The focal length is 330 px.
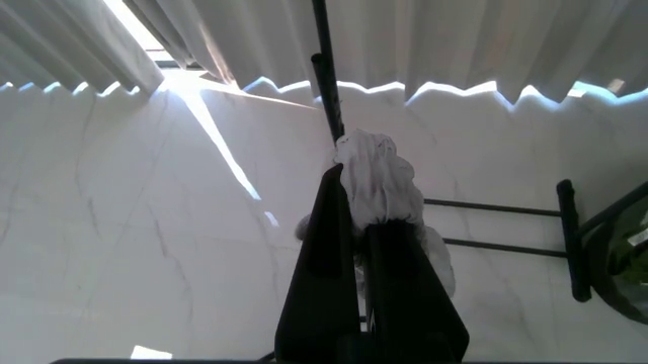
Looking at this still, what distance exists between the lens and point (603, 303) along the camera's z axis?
0.98 m

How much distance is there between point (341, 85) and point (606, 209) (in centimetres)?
106.6

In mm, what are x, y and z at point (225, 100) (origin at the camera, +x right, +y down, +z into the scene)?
(-481, -413, 1608)

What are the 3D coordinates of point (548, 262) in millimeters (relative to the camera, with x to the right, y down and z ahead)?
(730, 254, 1051)

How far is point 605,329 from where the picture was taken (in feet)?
3.11

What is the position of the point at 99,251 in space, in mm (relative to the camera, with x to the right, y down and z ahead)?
(-912, 275, 1320)

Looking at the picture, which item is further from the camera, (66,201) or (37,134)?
(37,134)

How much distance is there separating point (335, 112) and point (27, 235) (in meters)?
1.54

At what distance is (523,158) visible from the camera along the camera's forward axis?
48.48 inches

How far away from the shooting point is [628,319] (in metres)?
0.95

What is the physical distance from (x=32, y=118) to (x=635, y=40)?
2.71 m

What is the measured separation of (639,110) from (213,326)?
5.784 ft

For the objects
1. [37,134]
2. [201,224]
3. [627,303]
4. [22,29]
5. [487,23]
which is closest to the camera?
[627,303]

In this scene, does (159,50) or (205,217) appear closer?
(205,217)

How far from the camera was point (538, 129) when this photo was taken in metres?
1.27

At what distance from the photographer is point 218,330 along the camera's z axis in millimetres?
1106

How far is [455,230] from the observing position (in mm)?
1149

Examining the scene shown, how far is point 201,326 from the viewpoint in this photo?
1.12 meters

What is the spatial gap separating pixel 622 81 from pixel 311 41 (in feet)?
3.87

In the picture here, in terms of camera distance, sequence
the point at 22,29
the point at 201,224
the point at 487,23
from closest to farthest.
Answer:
the point at 487,23, the point at 201,224, the point at 22,29

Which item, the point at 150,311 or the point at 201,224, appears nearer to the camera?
the point at 150,311

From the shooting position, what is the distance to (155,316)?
1.16 meters

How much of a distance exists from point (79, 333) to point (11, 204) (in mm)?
809
